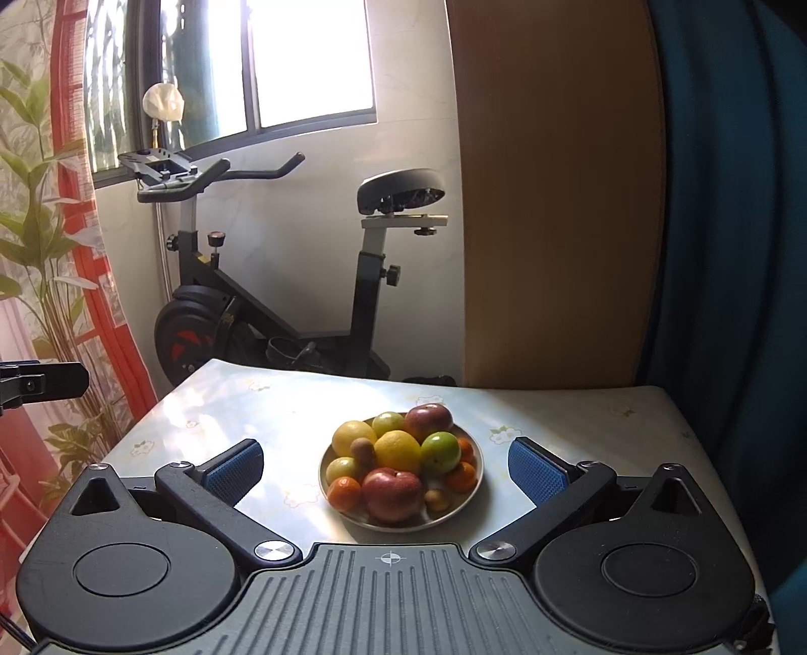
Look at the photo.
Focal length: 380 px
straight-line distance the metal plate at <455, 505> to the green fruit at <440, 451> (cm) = 6.4
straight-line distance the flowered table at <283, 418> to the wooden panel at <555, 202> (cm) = 52.5
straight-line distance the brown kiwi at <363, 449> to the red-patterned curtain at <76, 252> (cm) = 85.9
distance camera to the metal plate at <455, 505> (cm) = 39.5
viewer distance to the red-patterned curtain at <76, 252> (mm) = 667
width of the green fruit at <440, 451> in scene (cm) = 4.7
